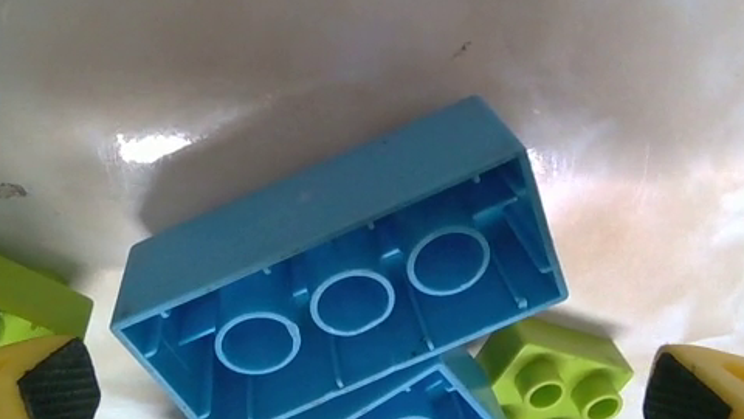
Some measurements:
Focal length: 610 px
Q: Next target the blue lego at (344, 267): what gripper-frame move gets the fingertips there? In inches, please.
A: 0.1 inches left, then 0.6 inches up, then 0.2 inches forward
